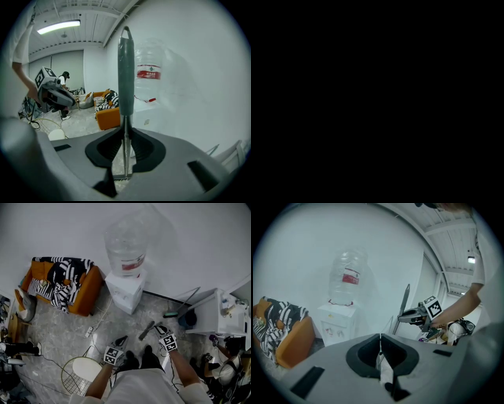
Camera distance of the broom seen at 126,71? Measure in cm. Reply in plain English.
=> Depth: 7.7 cm.
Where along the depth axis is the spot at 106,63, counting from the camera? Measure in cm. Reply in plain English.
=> About 252.5 cm from the camera.
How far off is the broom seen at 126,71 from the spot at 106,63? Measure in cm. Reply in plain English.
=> Estimated: 310.0 cm.
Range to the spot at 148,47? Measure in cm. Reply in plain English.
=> Around 35.7 cm.
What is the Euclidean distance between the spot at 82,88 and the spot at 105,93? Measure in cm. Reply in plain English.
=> Roughly 163.5 cm.
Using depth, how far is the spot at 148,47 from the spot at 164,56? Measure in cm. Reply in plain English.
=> Looks like 16.0 cm.
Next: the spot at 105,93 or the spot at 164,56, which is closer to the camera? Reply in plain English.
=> That would be the spot at 164,56.
